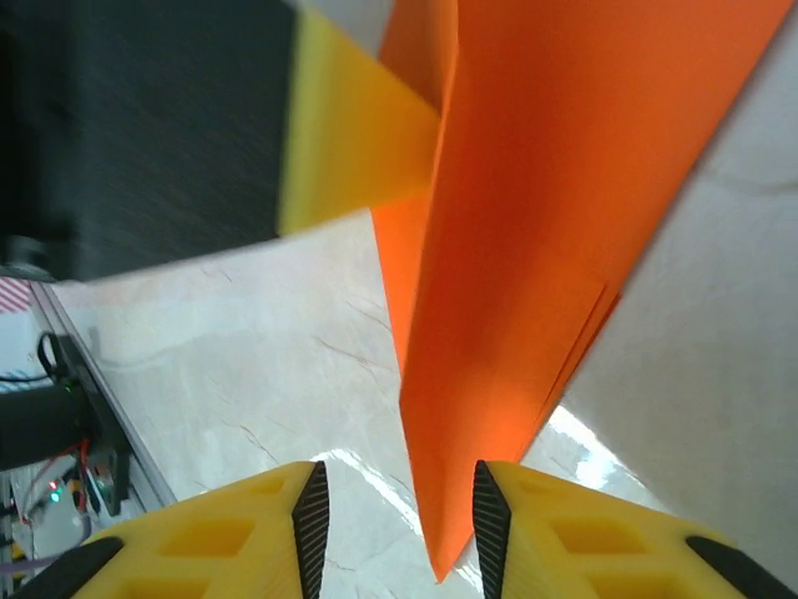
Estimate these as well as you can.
### How far must you still advance to be level with the orange paper at (582, 106)?
Roughly 0.037 m.

### Tell me if the tool tip is pointed at the orange paper at (582, 106) with no more than 0.03 m of miss.
No.

